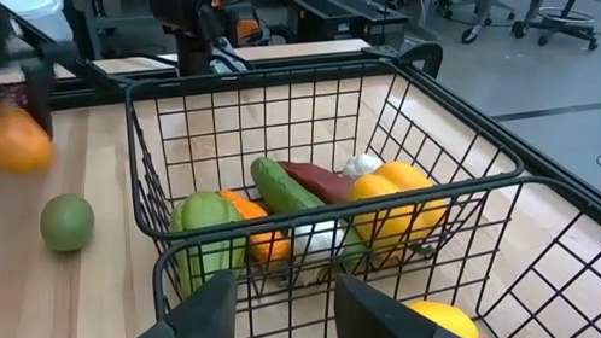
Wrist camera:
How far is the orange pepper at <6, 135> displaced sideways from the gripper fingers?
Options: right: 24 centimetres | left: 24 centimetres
left: 24 centimetres

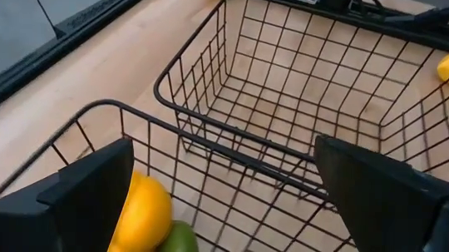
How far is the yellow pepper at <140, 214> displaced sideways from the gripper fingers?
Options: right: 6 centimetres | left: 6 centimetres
left: 6 centimetres

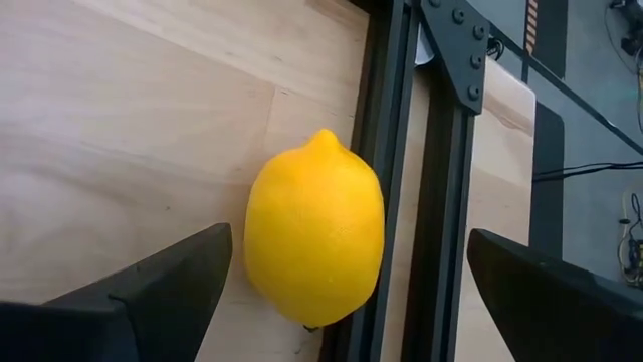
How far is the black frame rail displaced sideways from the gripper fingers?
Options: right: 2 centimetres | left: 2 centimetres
right: 2 centimetres

